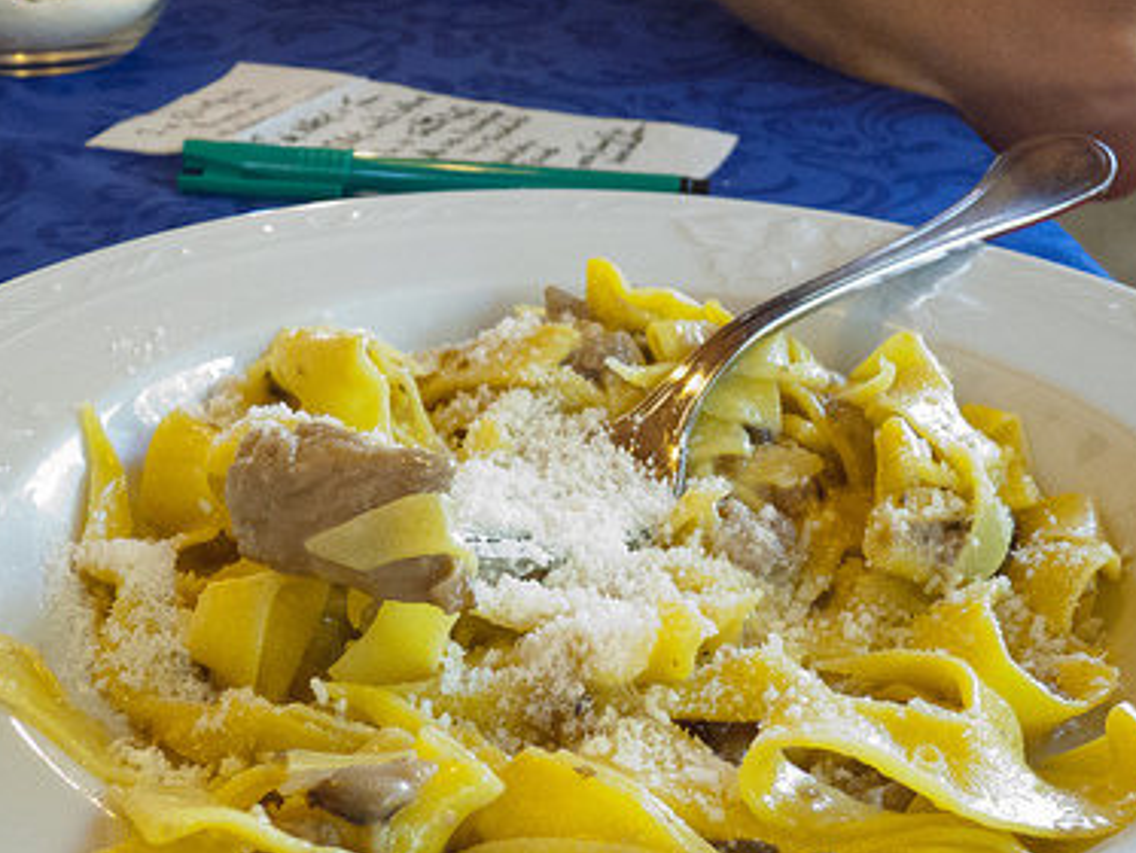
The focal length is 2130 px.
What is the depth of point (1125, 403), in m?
0.334
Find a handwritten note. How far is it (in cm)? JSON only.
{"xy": [409, 123], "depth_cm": 47.4}
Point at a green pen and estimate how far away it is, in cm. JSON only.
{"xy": [388, 175], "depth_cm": 42.8}
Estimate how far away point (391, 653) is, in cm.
29.4
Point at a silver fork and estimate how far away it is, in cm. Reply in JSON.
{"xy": [927, 245], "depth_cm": 36.7}
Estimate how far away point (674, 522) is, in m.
0.325
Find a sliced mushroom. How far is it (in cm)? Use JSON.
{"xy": [330, 498], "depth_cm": 28.5}
